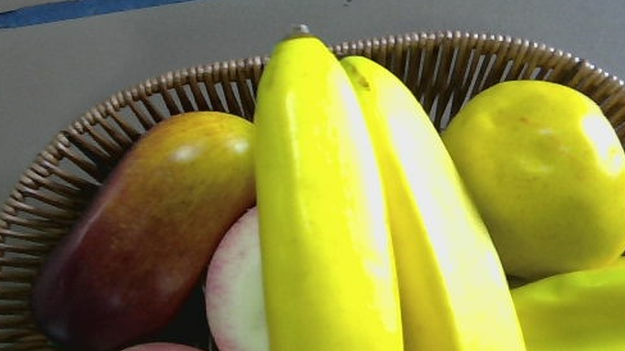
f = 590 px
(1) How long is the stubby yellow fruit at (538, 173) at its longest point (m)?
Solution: around 0.072 m
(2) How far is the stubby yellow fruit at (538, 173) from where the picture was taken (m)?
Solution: Approximately 0.198 m.
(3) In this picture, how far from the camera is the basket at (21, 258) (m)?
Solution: Looks like 0.263 m.
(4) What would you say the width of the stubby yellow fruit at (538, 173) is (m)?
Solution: Something like 0.051 m.
